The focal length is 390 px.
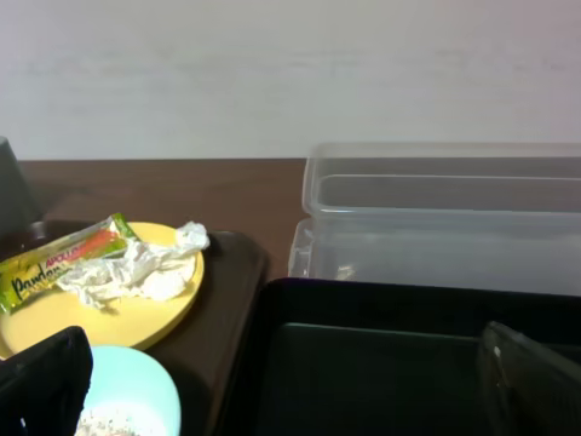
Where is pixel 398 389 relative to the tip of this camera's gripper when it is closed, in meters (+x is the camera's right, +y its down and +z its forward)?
(0.077, 0.082, 0.173)

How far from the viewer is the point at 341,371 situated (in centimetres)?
28.2

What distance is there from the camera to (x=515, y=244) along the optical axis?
0.403 meters

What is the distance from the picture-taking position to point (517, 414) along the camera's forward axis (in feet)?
0.275

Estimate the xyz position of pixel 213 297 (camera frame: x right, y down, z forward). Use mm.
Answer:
(-69, 71, 350)

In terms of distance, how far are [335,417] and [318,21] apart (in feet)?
1.550

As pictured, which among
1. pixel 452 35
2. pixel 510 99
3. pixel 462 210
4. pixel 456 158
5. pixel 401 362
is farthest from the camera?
pixel 510 99

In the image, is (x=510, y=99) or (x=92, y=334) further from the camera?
(x=510, y=99)

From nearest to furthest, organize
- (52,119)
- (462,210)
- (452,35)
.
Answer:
(462,210)
(452,35)
(52,119)

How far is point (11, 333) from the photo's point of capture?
0.309m

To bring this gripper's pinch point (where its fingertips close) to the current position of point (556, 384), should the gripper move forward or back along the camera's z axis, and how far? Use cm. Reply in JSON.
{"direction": "back", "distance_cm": 2.4}

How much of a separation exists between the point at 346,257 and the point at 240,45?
1.131ft

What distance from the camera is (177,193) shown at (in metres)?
0.528

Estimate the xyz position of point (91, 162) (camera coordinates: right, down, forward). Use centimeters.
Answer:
(-32.2, -8.9, 62.1)

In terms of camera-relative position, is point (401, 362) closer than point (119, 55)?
Yes

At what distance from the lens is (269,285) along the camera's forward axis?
0.991 feet

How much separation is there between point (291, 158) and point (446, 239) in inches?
11.57

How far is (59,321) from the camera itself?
1.050 ft

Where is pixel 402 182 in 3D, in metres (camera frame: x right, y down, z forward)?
(0.110, -0.035, 0.391)

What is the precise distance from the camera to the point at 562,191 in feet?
1.263

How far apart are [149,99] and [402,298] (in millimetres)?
474

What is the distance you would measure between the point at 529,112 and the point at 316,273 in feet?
1.402

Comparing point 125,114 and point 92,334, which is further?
point 125,114

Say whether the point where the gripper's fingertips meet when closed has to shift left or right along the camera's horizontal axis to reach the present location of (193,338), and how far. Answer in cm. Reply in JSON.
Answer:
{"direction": "left", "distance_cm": 7.4}

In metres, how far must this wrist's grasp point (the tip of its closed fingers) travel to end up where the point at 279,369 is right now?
0.203

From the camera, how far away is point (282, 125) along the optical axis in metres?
0.593

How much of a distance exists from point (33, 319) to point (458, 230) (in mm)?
396
